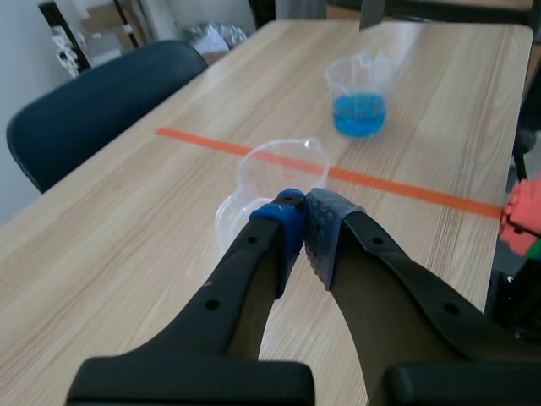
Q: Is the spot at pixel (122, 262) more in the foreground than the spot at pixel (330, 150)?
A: Yes.
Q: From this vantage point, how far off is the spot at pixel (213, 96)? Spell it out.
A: Sixty-five centimetres.
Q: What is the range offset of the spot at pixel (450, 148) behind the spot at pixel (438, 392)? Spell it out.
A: Forty-one centimetres.
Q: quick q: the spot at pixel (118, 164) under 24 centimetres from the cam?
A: No.
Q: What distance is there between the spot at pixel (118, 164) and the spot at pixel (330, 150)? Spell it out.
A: Thirty-four centimetres.
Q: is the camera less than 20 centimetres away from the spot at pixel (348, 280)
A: Yes.
